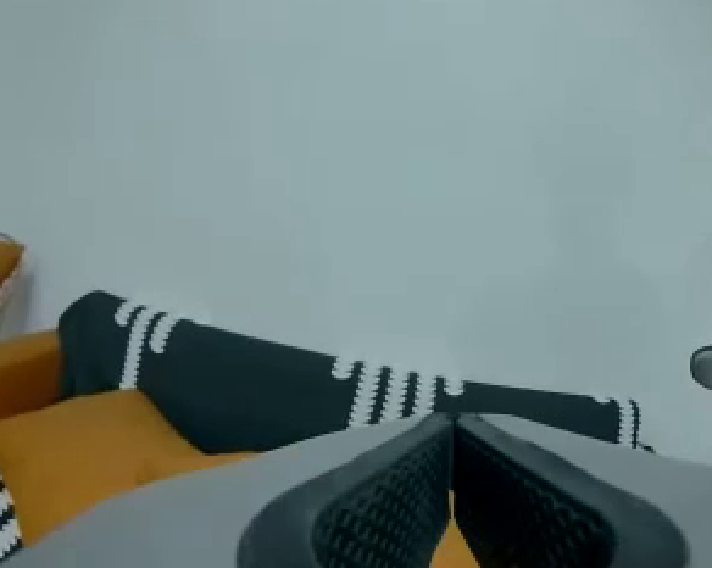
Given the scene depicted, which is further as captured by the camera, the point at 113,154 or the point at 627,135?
the point at 113,154

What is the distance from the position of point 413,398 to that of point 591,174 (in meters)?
0.710

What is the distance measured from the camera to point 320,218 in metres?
0.898

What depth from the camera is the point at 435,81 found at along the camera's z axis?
812 mm

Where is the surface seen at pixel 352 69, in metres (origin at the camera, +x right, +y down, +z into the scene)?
(-0.029, -0.533, 0.843)

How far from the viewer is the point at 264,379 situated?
89.3 centimetres

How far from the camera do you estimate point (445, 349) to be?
885mm

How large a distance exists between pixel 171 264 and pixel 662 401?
139.4 centimetres

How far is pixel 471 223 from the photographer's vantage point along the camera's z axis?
838 mm

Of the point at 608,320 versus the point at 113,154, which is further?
the point at 113,154

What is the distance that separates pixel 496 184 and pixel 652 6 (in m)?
0.770

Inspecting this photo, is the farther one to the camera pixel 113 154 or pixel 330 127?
pixel 113 154

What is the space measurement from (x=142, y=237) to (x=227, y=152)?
33.6 centimetres

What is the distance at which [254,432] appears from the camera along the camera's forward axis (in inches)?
34.47

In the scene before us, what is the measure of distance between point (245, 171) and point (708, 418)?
150.4 cm

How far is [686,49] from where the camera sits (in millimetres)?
659

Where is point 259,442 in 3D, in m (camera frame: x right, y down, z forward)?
(-0.233, 0.371, 0.871)

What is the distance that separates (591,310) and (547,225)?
253mm

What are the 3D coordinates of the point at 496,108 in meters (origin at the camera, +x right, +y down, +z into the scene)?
(0.332, -0.432, 0.793)

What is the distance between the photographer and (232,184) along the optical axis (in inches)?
36.45

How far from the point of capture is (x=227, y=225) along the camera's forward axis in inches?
37.00
